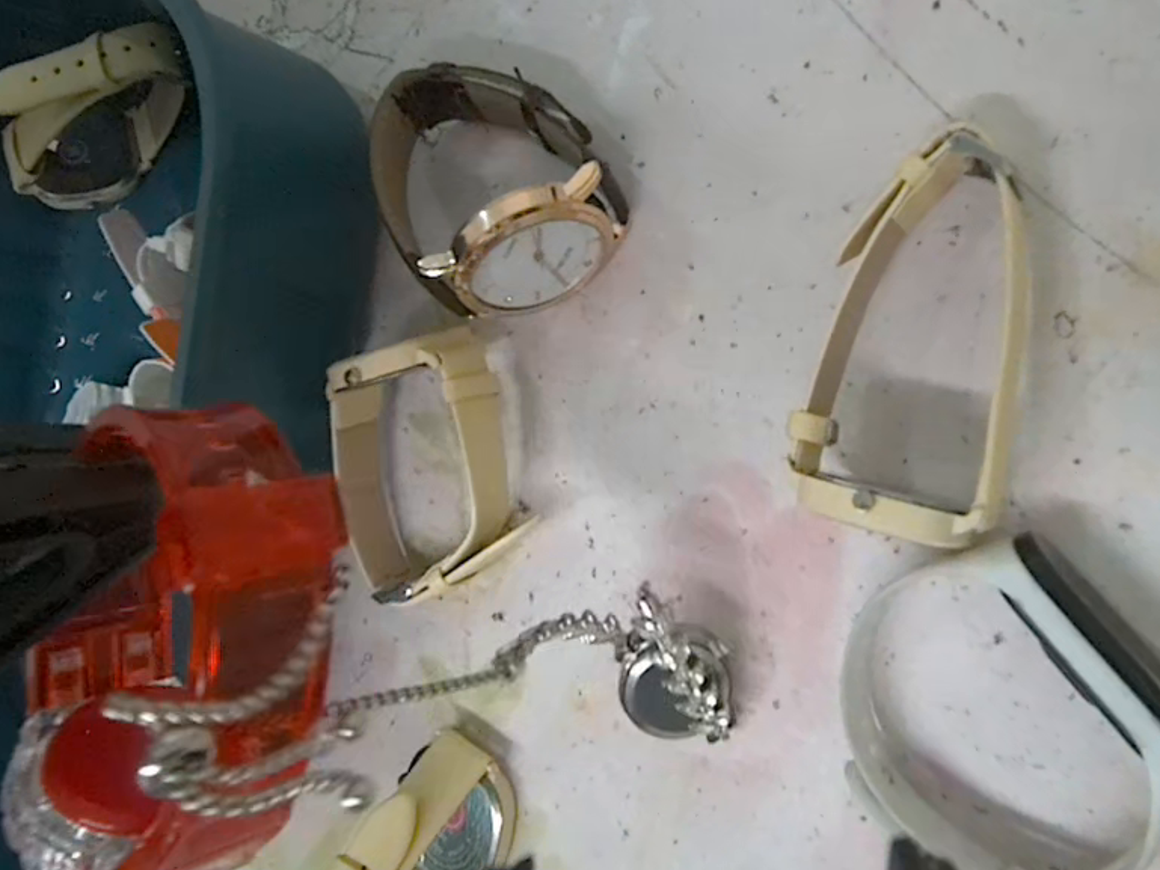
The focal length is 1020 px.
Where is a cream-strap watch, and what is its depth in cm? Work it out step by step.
Pixel: (958, 151)
Endpoints: (885, 534), (953, 126)
Span in the image = sqrt((953 - 885)**2 + (534 - 126)**2) = 414 px
Actual span ~ 7.6 cm
Distance from the camera = focal length * actual span / span in the image = 1020 * 7.6 / 414 = 18.7 cm
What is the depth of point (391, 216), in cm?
25.4
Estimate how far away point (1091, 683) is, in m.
0.183
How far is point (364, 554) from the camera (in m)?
0.279
